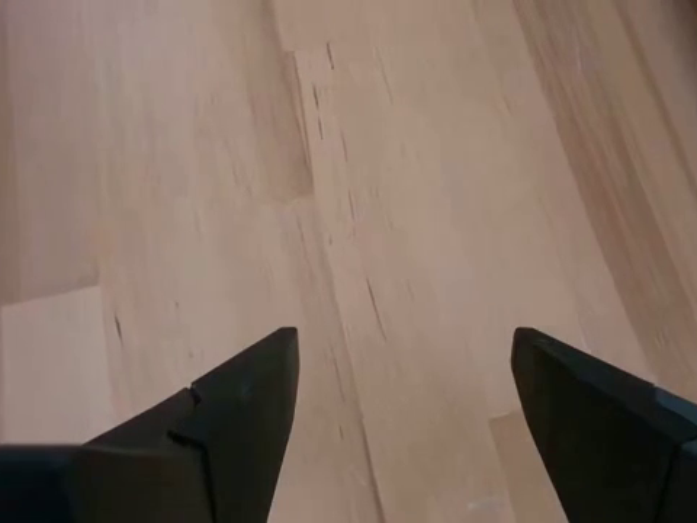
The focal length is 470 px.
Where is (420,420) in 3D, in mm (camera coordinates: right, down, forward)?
(28, 61, 178)

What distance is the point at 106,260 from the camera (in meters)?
0.197

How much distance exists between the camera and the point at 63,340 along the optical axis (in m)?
0.190

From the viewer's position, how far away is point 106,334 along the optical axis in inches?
7.46

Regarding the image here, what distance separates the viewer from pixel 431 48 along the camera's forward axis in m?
0.220

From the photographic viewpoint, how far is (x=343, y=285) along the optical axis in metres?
0.192

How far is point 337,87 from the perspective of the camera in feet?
0.707

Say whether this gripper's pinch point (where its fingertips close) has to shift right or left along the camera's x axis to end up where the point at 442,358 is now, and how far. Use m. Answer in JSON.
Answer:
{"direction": "right", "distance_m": 0.022}

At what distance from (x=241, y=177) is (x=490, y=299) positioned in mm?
117

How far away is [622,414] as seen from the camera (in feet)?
0.219

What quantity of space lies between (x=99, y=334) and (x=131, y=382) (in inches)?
0.93

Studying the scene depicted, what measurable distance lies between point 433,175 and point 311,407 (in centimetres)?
10.9

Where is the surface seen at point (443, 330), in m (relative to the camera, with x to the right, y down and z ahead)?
(0.038, 0.028, 0.186)

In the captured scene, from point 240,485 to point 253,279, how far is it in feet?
0.420

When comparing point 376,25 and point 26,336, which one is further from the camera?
point 376,25

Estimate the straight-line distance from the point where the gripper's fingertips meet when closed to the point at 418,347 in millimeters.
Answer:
79

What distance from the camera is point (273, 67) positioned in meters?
0.219

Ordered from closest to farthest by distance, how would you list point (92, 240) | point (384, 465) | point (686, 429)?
point (686, 429) < point (384, 465) < point (92, 240)

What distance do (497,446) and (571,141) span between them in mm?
134

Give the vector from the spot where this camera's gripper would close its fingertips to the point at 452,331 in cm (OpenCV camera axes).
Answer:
(2.6, 0.8, 7.7)

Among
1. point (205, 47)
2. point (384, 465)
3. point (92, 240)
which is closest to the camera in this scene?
point (384, 465)

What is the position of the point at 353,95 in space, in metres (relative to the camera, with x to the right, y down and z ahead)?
(0.003, -0.075, 0.214)

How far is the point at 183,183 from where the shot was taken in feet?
0.674

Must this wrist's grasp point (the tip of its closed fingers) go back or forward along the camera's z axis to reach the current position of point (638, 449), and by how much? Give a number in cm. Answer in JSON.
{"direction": "back", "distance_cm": 4.5}

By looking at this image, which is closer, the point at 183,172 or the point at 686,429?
the point at 686,429

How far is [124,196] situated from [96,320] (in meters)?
0.053
